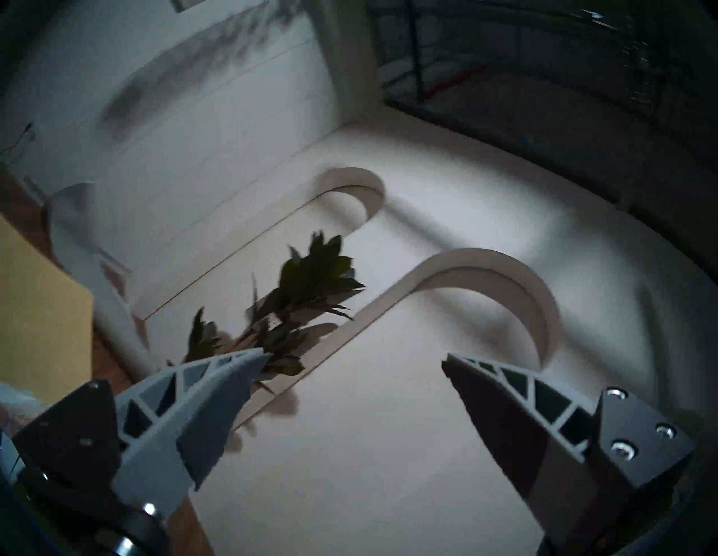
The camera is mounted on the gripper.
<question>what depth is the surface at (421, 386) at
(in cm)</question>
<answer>Close to 135.1 centimetres.</answer>
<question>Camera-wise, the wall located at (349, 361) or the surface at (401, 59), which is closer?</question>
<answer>The wall located at (349, 361), I think.</answer>
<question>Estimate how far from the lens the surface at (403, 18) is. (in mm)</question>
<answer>Its depth is about 2136 millimetres.</answer>
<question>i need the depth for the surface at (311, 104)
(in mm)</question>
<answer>Approximately 2258 millimetres.</answer>
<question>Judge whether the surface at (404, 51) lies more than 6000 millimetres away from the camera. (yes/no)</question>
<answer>no</answer>
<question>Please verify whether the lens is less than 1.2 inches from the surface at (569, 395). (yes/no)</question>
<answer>no</answer>
